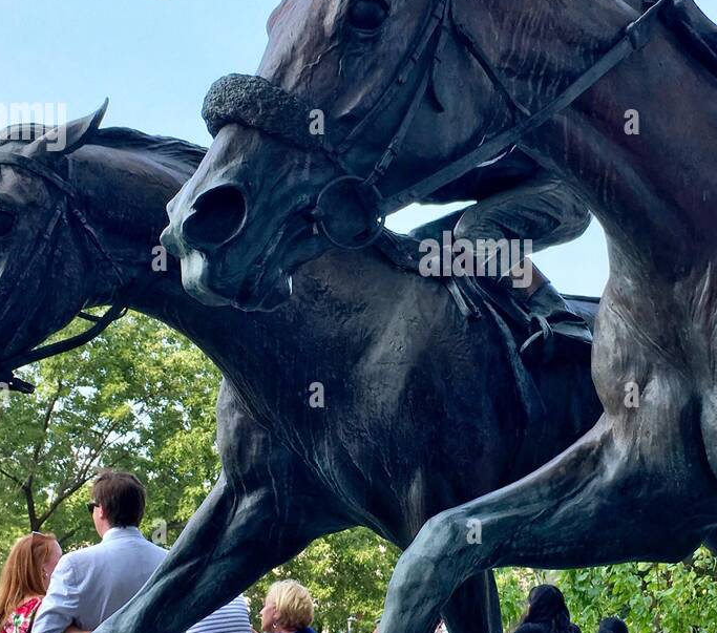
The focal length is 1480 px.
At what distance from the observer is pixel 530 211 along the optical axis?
4.23m

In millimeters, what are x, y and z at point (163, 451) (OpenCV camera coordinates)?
(-3276, 2281, 25333)

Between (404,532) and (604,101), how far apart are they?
1.62 m

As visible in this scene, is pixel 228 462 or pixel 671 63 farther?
pixel 228 462

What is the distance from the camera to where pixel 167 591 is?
4.31 meters

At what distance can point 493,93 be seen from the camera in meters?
3.04

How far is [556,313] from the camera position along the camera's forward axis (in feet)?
15.6

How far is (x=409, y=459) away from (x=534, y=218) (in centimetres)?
78

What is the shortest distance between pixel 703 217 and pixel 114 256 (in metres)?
2.13

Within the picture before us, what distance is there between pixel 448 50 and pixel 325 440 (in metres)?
1.64

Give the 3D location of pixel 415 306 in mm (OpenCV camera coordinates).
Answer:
(172, -32, 4489)

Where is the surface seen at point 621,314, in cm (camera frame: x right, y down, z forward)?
(61, 0, 338)

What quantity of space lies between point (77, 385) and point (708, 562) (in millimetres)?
13585

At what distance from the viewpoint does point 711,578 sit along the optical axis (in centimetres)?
1579

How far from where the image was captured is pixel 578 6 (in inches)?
123

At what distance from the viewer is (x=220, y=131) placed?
9.42 ft

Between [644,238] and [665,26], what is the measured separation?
488 mm

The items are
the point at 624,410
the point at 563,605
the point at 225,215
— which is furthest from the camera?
the point at 563,605

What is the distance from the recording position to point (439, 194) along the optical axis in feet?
12.7

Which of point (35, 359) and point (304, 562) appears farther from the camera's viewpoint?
point (304, 562)

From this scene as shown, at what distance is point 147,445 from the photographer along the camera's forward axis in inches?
1034

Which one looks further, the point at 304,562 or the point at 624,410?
the point at 304,562

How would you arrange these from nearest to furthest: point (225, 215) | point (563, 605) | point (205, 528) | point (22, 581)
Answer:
point (225, 215) → point (205, 528) → point (22, 581) → point (563, 605)
